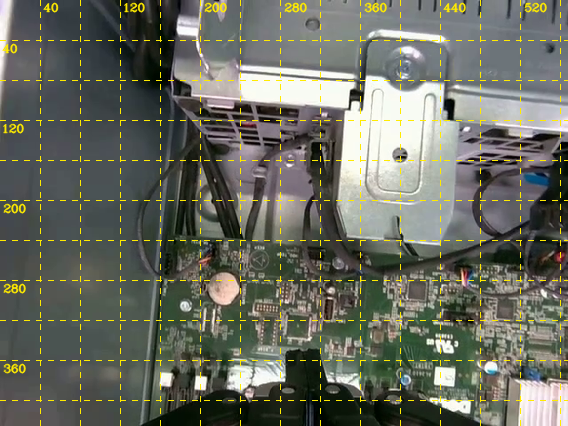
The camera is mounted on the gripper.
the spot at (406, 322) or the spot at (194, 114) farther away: the spot at (406, 322)
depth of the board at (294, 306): 8.9 inches
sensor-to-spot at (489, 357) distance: 8.9 inches
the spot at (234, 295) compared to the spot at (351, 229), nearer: the spot at (351, 229)
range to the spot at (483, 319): 8.8 inches
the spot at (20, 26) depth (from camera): 3.8 inches
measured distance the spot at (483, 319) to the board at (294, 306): 4.8 inches
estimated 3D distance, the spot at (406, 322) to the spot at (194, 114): 7.1 inches
